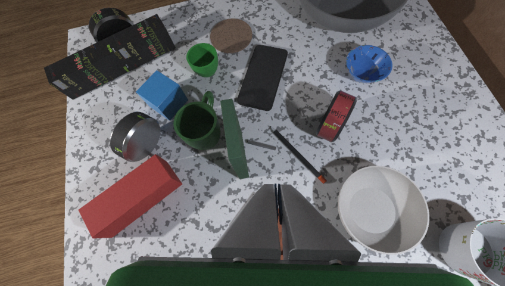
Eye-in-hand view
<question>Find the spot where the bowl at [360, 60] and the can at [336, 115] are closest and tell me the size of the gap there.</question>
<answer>roughly 1.8 inches</answer>
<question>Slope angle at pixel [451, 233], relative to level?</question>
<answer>roughly 85 deg</answer>
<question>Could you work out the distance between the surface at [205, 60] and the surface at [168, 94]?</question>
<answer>roughly 5.2 inches</answer>
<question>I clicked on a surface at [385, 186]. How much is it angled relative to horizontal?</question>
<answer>roughly 38 deg</answer>
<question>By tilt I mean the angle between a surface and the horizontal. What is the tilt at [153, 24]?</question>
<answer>roughly 0 deg</answer>
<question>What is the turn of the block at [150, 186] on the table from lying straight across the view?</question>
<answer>roughly 38 deg</answer>
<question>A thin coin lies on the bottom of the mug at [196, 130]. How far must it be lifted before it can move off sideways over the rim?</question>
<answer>roughly 2.5 inches</answer>
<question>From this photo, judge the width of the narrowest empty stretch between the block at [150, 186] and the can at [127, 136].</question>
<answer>roughly 0.9 inches</answer>
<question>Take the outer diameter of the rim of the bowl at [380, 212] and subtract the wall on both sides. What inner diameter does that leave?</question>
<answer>roughly 4.8 inches</answer>
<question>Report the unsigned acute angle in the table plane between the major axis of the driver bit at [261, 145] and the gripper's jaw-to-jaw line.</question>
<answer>roughly 15 deg</answer>
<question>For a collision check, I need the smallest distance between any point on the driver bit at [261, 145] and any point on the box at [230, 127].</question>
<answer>roughly 0.3 inches</answer>
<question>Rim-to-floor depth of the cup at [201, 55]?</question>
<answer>roughly 1.7 inches</answer>
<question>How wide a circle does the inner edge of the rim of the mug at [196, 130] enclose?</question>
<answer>roughly 2.5 inches</answer>
